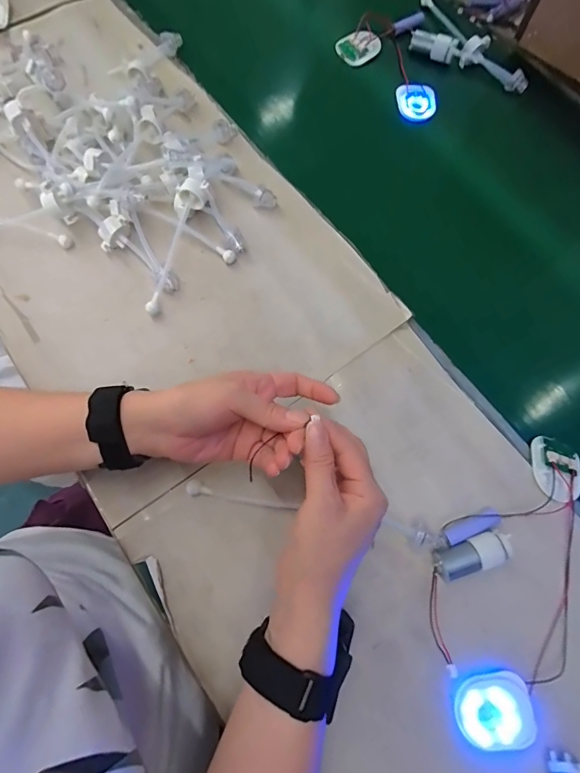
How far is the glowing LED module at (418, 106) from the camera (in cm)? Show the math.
Edges: (396, 103), (437, 103)
Real size: about 5.2 cm
Size in pixels = 437 - 396 = 41 px
Focal length: about 420 px
Distance from the camera = focal length * real size / size in pixels = 420 * 5.2 / 41 = 53.3 cm
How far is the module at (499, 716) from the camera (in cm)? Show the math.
Edges: (453, 712), (534, 712)
Real size: about 6.1 cm
Size in pixels = 534 - 453 = 81 px
Distance from the camera = focal length * real size / size in pixels = 420 * 6.1 / 81 = 31.6 cm
